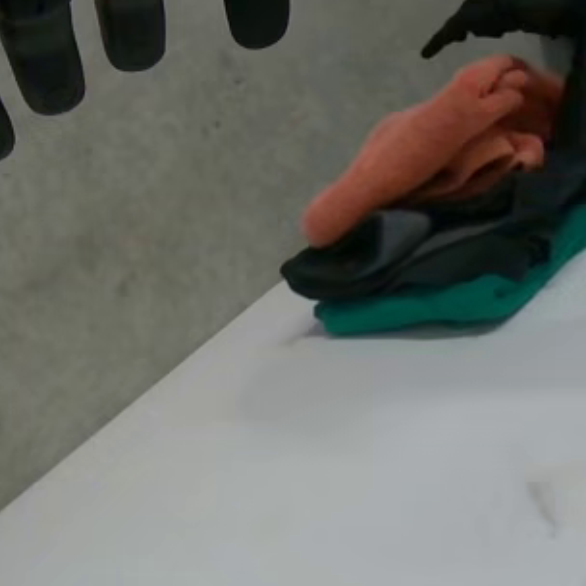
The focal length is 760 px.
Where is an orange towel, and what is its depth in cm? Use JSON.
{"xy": [442, 149], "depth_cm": 56.3}
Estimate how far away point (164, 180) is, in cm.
86.4
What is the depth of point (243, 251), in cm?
94.0
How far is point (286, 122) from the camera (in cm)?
101.5
